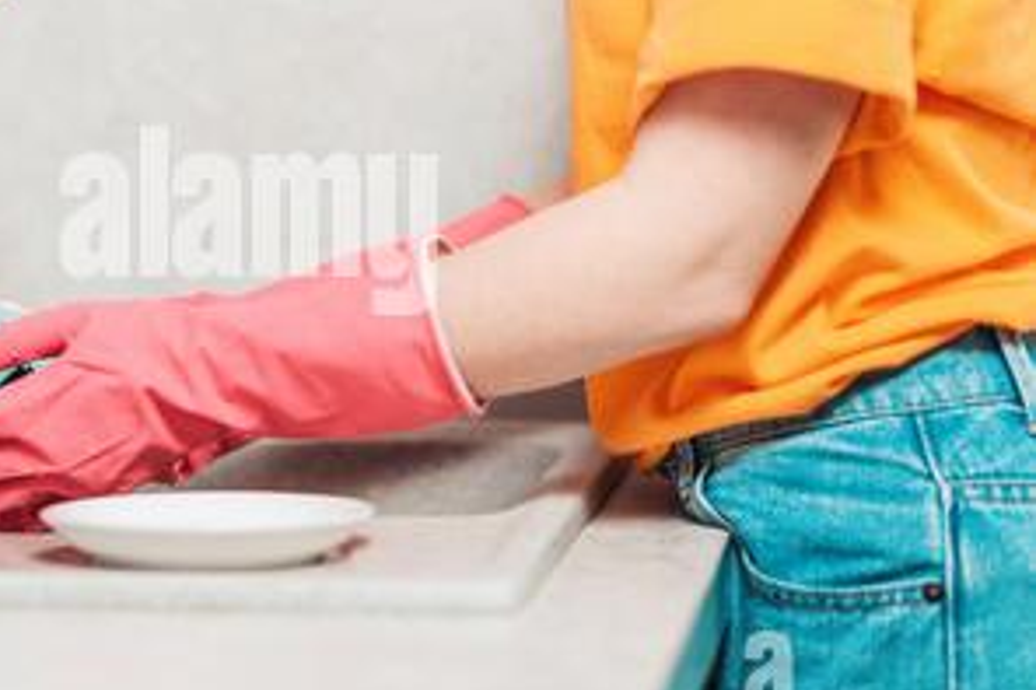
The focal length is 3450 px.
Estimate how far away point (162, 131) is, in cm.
209.2
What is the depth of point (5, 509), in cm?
166.4
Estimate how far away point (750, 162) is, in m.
1.546
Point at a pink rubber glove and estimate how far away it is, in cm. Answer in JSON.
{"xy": [190, 380], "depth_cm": 165.5}
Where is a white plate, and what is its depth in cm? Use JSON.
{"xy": [208, 530], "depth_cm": 148.1}
